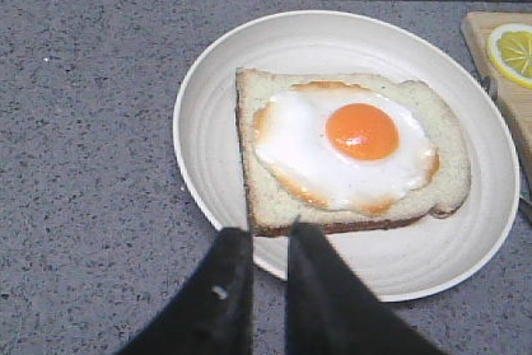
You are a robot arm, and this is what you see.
> will need to grip the open sandwich @ 350,149, how wide is it
a) 3in
b) 5in
b) 5in
> How far does the camera sit from the round white plate @ 210,111?
a) 9in
b) 15in
b) 15in
> how far away is the open sandwich @ 350,149 from the camera in this shot
a) 14in
b) 26in
c) 51in
d) 99in
a) 14in
